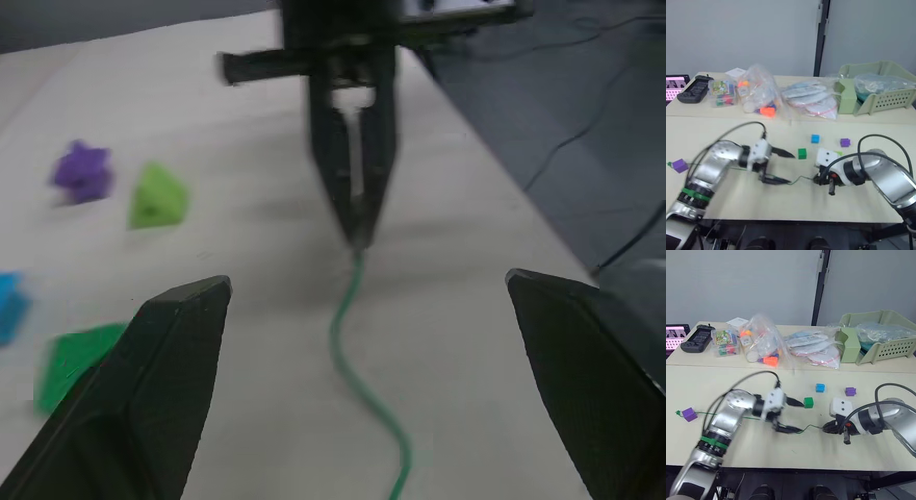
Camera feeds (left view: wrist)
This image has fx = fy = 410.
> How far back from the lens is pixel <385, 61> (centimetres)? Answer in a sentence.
From the lens, pixel <385, 61> is about 15.7 cm away.
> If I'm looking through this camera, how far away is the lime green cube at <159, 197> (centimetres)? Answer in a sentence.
Seen from the camera, the lime green cube at <159, 197> lies at a depth of 23.6 cm.
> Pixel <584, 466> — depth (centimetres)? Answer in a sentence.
The distance between the lens and pixel <584, 466> is 7.2 cm.
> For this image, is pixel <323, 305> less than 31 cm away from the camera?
yep
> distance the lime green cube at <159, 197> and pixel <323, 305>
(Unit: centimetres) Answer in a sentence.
A straight line from the lime green cube at <159, 197> to pixel <323, 305> would be 12.1 cm long.
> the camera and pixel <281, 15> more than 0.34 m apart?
nope
